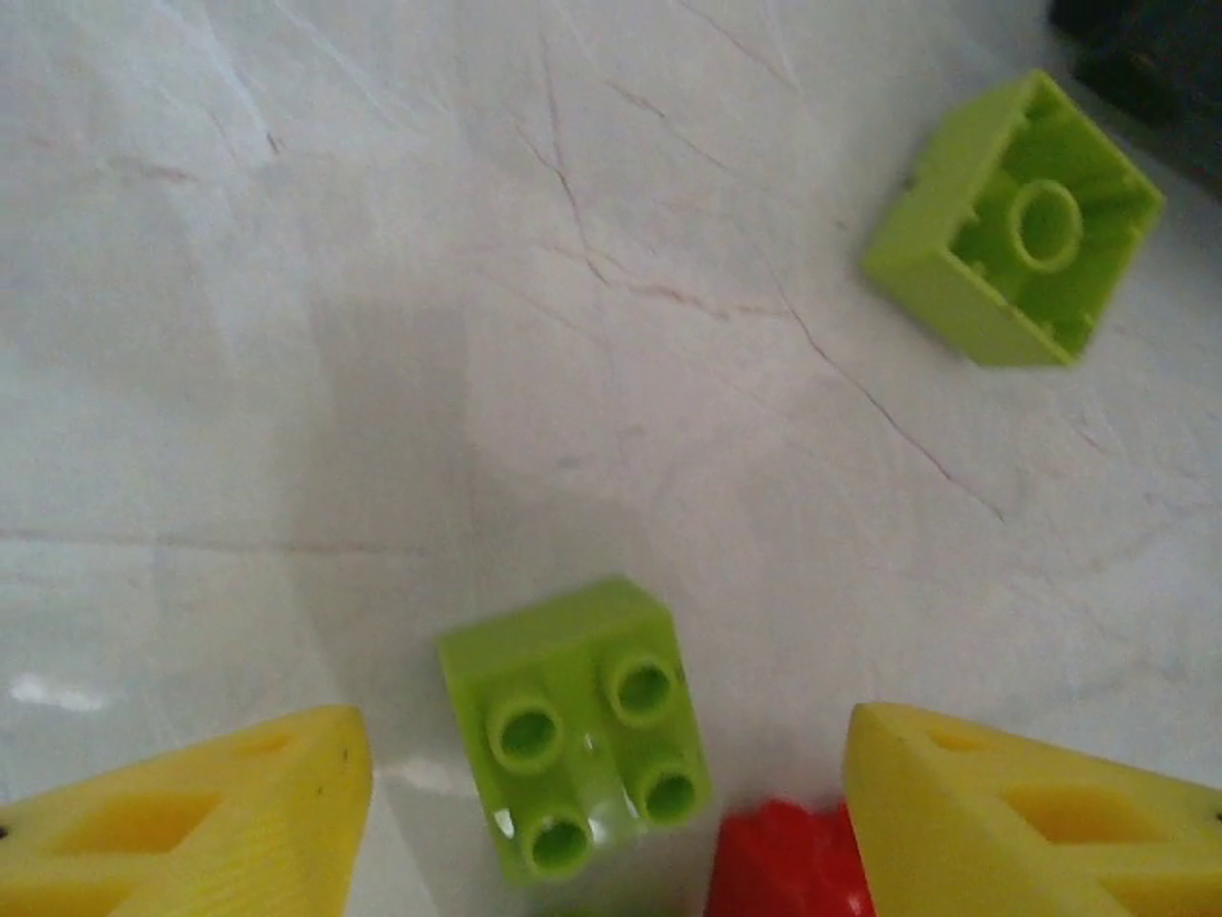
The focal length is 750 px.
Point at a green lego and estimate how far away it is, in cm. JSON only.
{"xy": [1016, 230], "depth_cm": 11.2}
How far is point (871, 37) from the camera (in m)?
0.124
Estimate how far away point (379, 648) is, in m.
0.111
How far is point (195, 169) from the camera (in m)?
0.097
